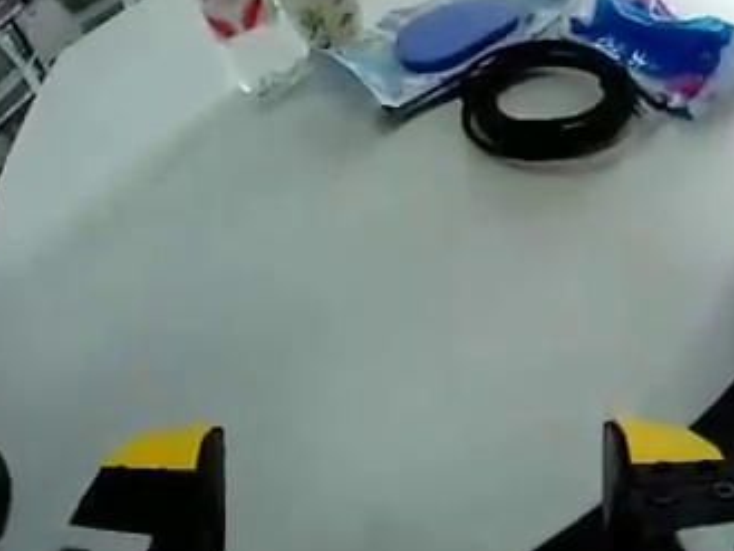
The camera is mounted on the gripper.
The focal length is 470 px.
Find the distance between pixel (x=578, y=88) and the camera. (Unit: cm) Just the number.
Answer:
26.2
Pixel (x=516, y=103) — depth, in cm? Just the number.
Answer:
27.0
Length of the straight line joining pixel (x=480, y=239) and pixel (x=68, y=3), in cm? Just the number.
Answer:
305.5
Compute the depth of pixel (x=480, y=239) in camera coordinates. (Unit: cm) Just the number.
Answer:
22.2
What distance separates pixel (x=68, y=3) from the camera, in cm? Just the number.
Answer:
204.7
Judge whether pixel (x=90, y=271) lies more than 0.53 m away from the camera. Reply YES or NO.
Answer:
NO.
